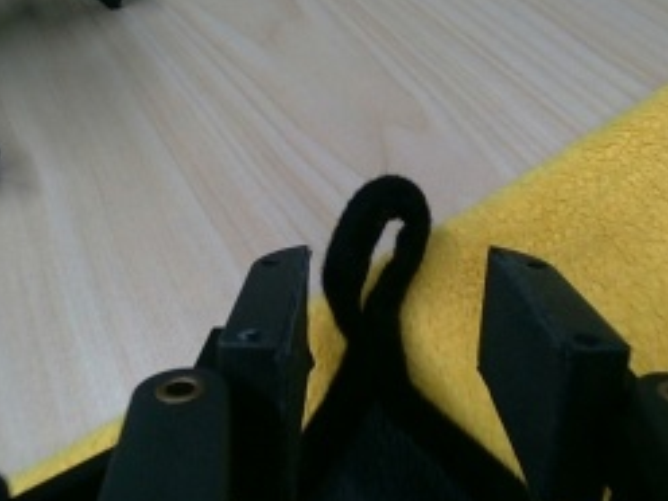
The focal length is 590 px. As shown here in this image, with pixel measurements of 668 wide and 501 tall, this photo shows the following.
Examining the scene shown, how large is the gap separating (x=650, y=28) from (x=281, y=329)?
6.84 inches

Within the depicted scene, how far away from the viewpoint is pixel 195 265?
0.165 m

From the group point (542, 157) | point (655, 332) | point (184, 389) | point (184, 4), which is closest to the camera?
point (184, 389)

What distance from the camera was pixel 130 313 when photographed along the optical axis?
160 mm

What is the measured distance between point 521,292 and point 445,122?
0.345ft

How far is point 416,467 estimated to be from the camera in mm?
112

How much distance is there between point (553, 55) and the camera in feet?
0.605

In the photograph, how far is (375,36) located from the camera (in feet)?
0.670

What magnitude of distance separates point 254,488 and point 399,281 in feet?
0.225

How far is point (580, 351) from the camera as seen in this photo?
2.69 inches

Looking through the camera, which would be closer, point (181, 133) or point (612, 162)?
point (612, 162)

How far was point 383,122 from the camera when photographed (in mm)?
182

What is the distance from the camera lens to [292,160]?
18.0cm

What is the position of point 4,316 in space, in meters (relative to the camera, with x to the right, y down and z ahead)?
(-0.095, 0.019, 0.168)

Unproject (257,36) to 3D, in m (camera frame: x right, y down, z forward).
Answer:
(-0.028, -0.079, 0.216)

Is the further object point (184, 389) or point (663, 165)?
point (663, 165)

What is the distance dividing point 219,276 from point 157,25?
0.125 metres
